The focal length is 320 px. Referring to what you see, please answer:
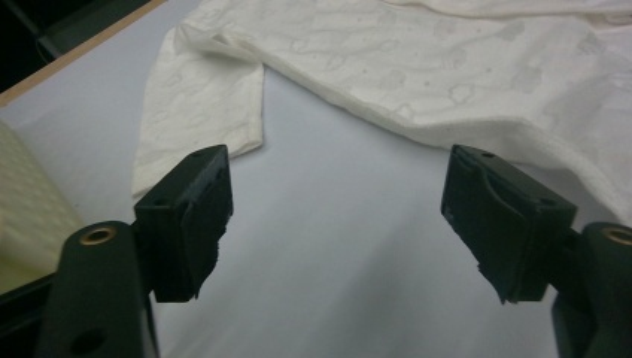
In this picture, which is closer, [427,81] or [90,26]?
[427,81]

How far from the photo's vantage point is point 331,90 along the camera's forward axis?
0.670ft

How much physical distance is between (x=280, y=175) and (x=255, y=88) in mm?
85

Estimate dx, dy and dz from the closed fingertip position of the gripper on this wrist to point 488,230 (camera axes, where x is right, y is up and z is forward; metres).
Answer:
(0.036, -0.012, -0.027)

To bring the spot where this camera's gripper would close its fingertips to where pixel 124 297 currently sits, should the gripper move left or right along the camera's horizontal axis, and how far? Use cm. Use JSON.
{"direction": "left", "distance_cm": 4.2}

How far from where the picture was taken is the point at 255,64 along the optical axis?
25.0 cm

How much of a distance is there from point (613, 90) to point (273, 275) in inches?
7.09

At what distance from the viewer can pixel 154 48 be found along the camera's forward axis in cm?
31.3

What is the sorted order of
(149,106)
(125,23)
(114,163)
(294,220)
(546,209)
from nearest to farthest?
1. (546,209)
2. (294,220)
3. (114,163)
4. (149,106)
5. (125,23)

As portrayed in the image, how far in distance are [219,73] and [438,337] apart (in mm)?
232

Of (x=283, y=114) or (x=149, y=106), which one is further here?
(x=149, y=106)

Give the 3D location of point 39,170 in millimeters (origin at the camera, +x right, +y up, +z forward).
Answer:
(-190, 6, 220)

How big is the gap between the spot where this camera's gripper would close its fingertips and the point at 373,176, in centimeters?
5.6

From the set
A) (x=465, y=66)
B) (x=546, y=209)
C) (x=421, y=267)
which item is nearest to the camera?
(x=546, y=209)

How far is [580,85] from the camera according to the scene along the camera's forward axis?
15.9 centimetres

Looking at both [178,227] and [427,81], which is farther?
[427,81]

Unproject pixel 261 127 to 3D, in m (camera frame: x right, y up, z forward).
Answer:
(-0.035, 0.033, 0.206)

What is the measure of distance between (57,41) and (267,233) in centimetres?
167.4

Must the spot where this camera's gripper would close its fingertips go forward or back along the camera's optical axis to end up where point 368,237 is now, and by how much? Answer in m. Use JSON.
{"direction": "forward", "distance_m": 0.033}

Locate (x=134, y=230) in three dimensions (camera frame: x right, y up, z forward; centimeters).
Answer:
(-4.2, -1.2, 7.4)

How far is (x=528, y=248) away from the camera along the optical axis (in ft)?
0.237

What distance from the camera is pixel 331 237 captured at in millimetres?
149

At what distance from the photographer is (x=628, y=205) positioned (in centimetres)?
12.7

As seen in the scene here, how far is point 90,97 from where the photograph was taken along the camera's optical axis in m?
0.283

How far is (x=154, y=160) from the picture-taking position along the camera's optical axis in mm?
211

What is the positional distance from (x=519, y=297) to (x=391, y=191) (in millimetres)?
84

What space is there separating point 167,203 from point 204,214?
14mm
